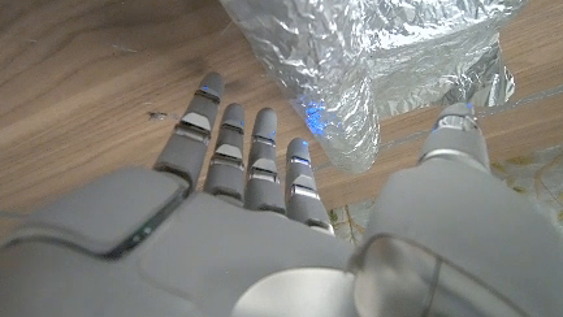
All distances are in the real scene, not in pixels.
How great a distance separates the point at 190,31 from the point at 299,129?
150 mm

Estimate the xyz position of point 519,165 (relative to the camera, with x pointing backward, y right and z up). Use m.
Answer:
(-0.518, 0.443, -0.012)

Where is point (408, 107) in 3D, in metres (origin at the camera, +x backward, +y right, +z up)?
(-0.295, 0.134, 0.050)

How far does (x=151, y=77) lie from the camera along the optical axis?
20.5 centimetres

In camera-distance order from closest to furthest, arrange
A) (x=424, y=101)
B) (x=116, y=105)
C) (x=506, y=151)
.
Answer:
(x=116, y=105) → (x=424, y=101) → (x=506, y=151)

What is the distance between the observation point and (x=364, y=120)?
0.696 feet

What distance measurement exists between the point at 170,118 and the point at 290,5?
6.88 inches

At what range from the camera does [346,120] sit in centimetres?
19.1

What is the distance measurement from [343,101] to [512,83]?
0.18m

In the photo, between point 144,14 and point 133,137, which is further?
point 133,137

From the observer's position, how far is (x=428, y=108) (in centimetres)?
31.0

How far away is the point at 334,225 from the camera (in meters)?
0.64

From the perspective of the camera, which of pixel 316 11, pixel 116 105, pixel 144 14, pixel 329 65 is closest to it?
pixel 316 11

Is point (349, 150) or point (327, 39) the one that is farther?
point (349, 150)

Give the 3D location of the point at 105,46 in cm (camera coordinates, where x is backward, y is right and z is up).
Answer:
(-17.6, -10.3, 6.2)

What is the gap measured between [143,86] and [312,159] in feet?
0.73

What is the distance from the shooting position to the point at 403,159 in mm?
438

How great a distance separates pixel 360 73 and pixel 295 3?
0.08 meters

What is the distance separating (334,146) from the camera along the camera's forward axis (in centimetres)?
22.5

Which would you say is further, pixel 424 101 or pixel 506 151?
pixel 506 151

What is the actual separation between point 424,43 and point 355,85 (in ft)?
0.23

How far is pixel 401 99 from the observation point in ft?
0.93

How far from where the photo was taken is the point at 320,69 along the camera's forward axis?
137mm
